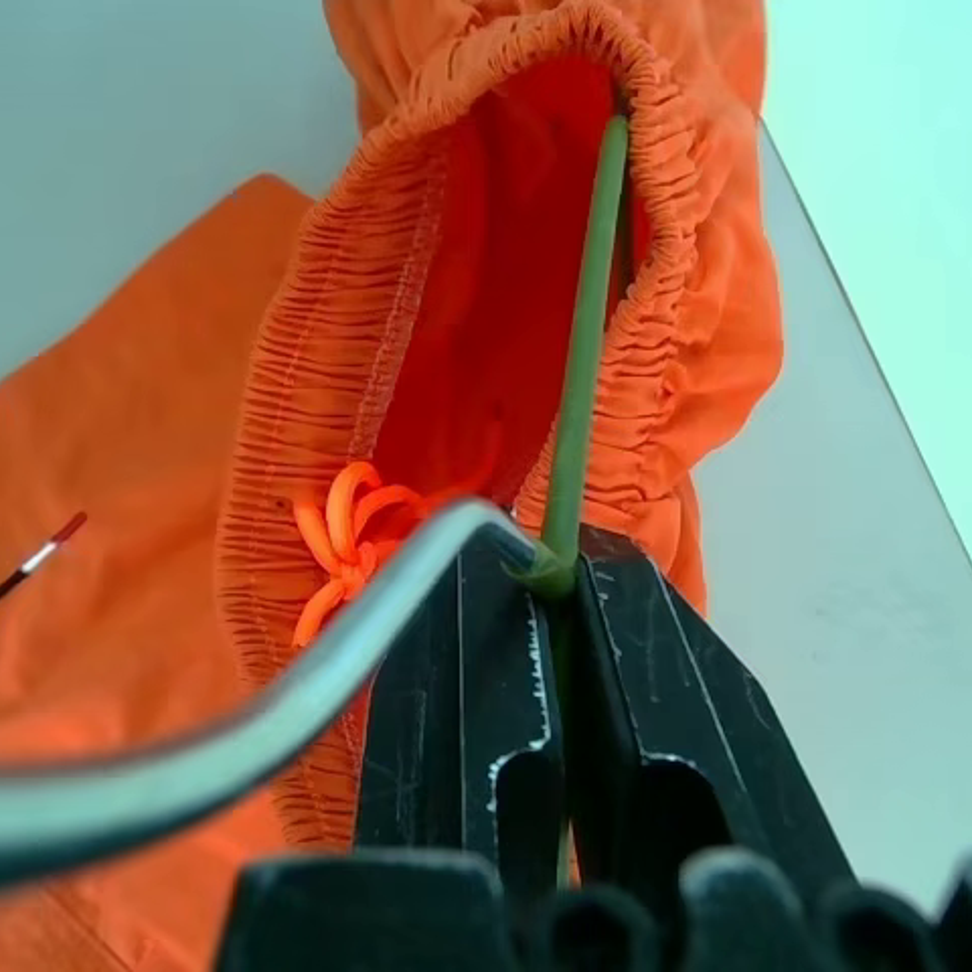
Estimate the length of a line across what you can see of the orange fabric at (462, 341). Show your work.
True size ≈ 9.4 cm
Edges: (258, 341), (780, 341)
Size in the image = 780 − 258 = 522 px
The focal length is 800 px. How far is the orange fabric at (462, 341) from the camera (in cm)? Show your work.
Distance from the camera = focal length × true size ÷ size in the image = 800 × 9.4 ÷ 522 = 14.4 cm
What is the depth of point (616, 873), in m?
0.07
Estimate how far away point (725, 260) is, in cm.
12.4
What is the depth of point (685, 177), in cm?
11.5
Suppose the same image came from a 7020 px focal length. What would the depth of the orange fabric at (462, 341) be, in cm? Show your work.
Distance from the camera = focal length × true size ÷ size in the image = 7020 × 9.4 ÷ 522 = 126.4 cm
